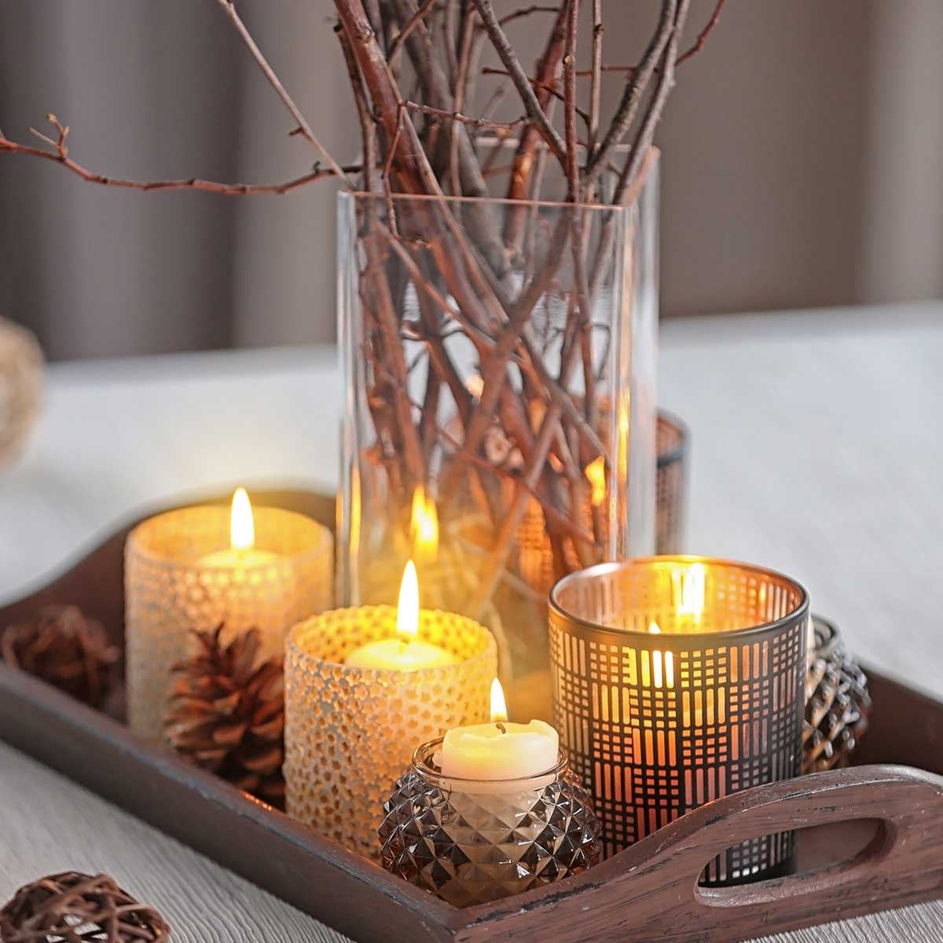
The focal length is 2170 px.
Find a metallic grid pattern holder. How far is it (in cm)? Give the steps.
Location: (680, 696)
Endpoints: (646, 560), (725, 882)
Span in pixels = sqrt((725 - 646)^2 + (882 - 560)^2) = 332 px
Real span ≈ 10.0 cm
Depth = focal length * real span / span in pixels = 2170 * 10.0 / 332 = 65.4 cm
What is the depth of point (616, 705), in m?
0.651
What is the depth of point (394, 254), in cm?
73.3
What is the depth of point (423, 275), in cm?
72.9
